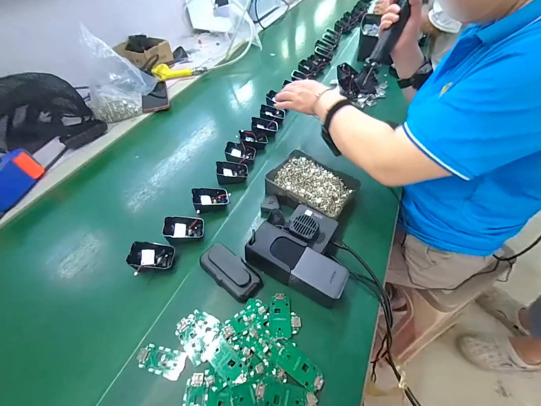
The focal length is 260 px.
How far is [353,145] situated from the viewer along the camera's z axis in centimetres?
46.5

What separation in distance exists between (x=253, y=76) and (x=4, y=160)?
0.869 meters

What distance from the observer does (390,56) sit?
611 millimetres

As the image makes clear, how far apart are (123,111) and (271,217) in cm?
56.9

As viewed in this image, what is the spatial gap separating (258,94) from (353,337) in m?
1.054

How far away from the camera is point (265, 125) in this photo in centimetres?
67.3

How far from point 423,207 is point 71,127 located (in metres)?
0.974

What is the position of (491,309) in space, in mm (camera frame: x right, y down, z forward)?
(881, 426, 1026)

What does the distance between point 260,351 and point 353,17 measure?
4.673ft

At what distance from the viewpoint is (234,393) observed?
0.313 metres

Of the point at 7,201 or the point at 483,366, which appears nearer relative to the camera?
the point at 7,201

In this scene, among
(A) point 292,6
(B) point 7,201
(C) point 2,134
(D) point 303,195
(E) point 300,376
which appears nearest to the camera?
(E) point 300,376

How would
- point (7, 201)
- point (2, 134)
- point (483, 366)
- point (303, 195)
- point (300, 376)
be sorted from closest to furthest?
point (300, 376)
point (303, 195)
point (7, 201)
point (2, 134)
point (483, 366)

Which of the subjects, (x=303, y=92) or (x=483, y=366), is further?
(x=483, y=366)

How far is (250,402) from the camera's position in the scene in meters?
0.312

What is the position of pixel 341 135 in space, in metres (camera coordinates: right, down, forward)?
(0.135, -0.127, 0.486)

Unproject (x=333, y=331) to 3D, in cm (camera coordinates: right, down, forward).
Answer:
(9.0, 18.5, 37.1)

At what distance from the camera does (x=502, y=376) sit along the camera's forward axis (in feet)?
2.945

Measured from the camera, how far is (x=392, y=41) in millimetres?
580

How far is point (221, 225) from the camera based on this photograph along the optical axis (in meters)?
0.515

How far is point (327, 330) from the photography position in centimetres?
37.2

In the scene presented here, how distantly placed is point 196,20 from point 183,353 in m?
1.350

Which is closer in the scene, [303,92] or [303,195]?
[303,195]
